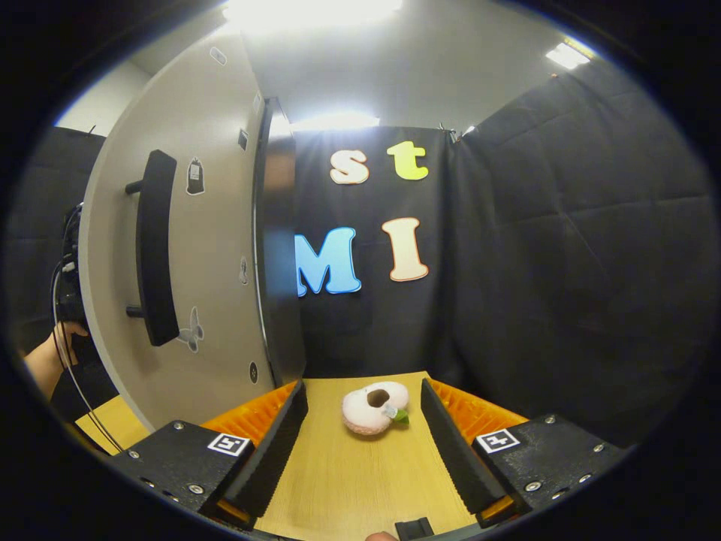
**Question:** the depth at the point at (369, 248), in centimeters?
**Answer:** Estimated at 100.3 cm.

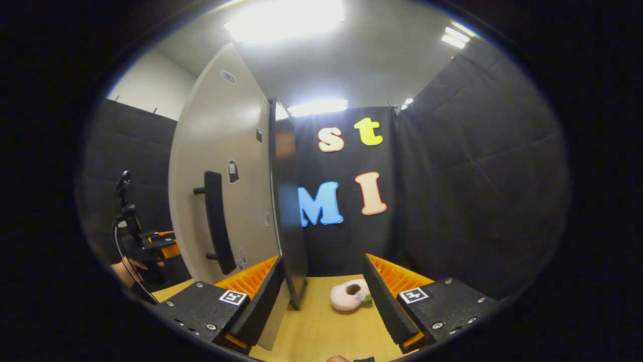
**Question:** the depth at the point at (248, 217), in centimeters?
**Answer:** Estimated at 29.8 cm.

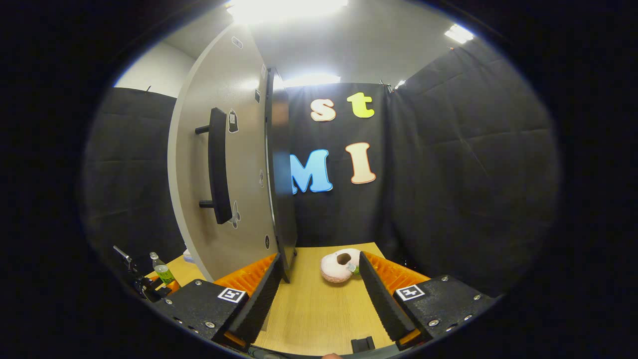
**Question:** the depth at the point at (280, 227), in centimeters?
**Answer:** Estimated at 47.3 cm.

